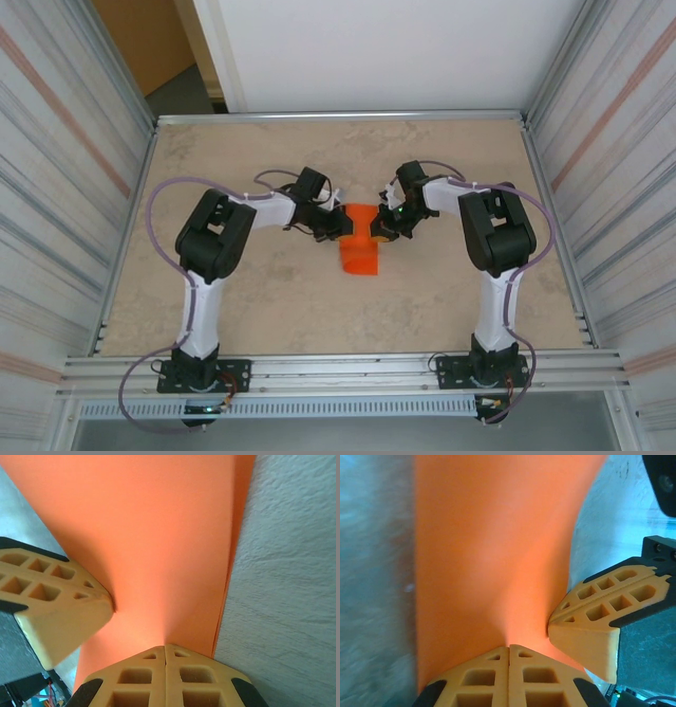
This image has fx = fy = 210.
State the lateral offset of the paper at <158, 534> with respect to the gripper tips.
Left by 0.003 m.

Give the up/down error between the gripper's forward axis and the paper at <158, 534>, measured in the wrist camera view.
Up by 0.055 m.

